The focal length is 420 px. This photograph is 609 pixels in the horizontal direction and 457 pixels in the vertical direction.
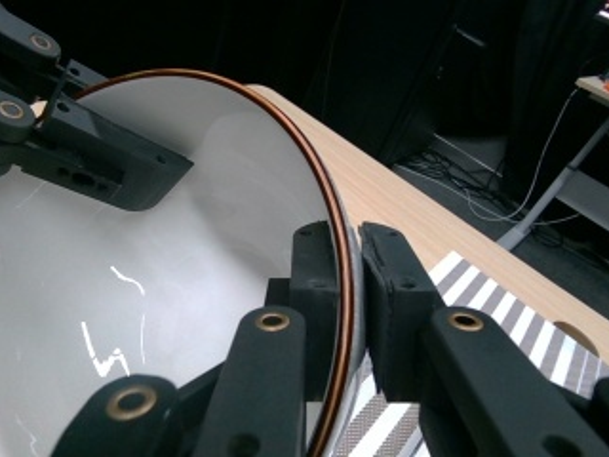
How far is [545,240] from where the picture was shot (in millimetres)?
2005

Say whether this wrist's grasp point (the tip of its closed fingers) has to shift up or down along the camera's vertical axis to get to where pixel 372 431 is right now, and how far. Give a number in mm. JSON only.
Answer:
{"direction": "down", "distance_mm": 126}

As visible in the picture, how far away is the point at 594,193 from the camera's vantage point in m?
1.675

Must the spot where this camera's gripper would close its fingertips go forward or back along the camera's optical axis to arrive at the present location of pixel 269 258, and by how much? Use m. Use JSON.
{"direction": "forward", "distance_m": 0.020}

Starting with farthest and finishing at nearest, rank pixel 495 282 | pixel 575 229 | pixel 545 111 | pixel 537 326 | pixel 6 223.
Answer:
pixel 575 229 > pixel 545 111 > pixel 495 282 > pixel 537 326 > pixel 6 223

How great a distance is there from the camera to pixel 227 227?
0.444ft

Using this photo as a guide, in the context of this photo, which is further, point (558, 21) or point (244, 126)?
point (558, 21)

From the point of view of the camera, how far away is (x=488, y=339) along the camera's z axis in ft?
0.206

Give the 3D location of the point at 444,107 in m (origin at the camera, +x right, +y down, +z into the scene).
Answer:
(0.691, -0.597, 2.031)

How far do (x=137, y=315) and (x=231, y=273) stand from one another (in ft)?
0.127

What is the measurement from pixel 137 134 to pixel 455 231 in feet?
1.518

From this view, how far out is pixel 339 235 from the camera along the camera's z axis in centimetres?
7.9

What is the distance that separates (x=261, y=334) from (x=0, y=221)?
10.9cm

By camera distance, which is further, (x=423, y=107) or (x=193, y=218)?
(x=423, y=107)

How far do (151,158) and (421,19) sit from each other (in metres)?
1.569

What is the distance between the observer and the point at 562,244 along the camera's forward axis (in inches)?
79.66

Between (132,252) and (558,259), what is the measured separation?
214.7 cm

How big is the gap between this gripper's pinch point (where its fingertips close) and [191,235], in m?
0.057

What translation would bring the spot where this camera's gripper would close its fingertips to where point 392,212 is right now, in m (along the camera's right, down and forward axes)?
(0.095, -0.026, 0.378)

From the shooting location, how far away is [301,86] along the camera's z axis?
173.6 centimetres

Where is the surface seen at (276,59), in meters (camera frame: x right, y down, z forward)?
(-0.110, -0.672, 1.649)

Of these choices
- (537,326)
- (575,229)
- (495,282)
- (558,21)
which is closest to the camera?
(537,326)

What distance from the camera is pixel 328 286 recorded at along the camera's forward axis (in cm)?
7.4

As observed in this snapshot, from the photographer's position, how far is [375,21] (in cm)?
148.6

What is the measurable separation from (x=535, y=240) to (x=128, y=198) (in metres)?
2.194

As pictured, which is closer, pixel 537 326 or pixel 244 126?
pixel 244 126

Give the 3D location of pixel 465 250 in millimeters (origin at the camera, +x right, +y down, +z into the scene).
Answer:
(187, 25, 477)
